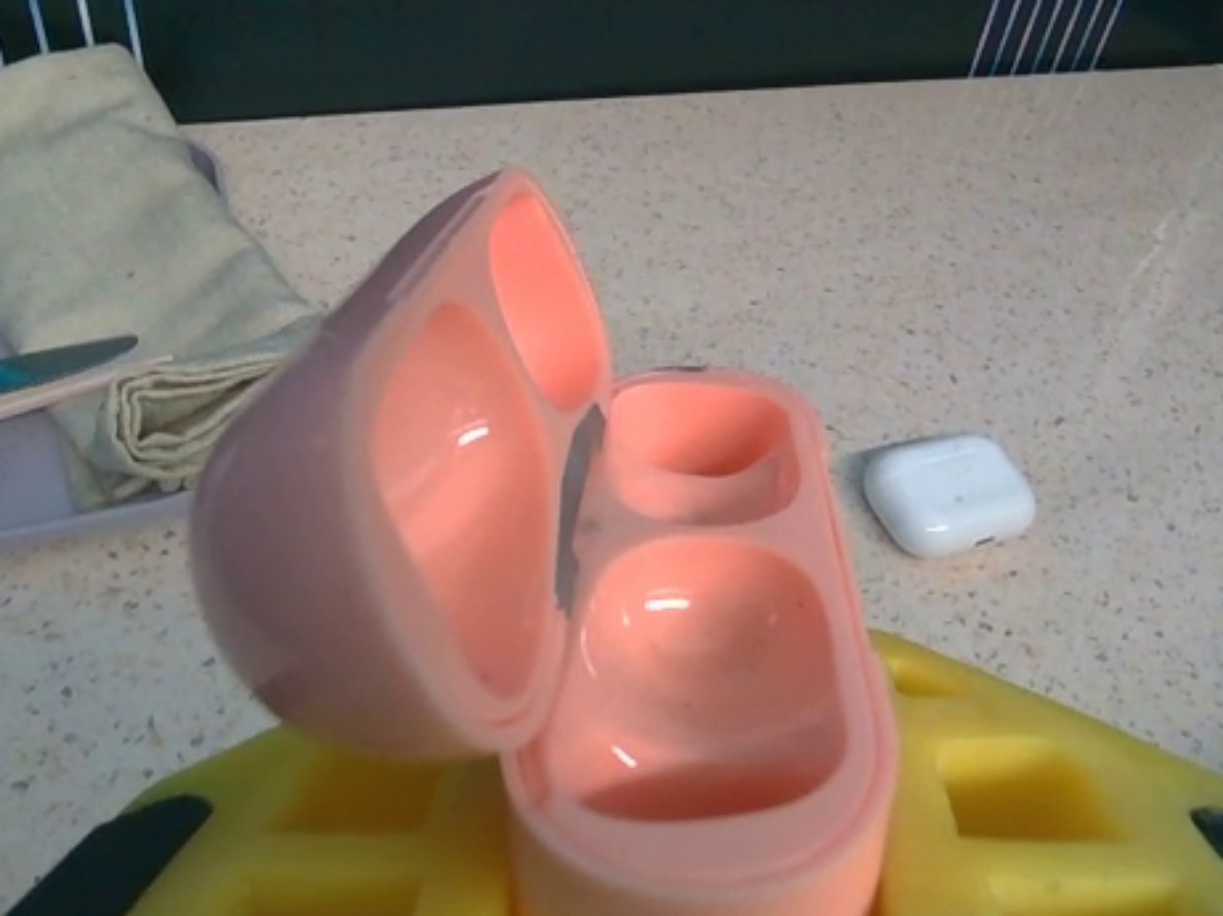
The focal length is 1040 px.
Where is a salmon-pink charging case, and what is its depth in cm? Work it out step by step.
Position in the image: (465, 550)
Edges: (311, 345), (877, 870)
Span in pixels = sqrt((877 - 311)**2 + (870 - 345)**2) = 772 px
Real span ~ 4.2 cm
Distance from the camera = focal length * real span / span in pixels = 1040 * 4.2 / 772 = 5.7 cm
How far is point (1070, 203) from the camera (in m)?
0.581
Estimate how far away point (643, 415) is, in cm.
9.2
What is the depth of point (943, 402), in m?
0.435
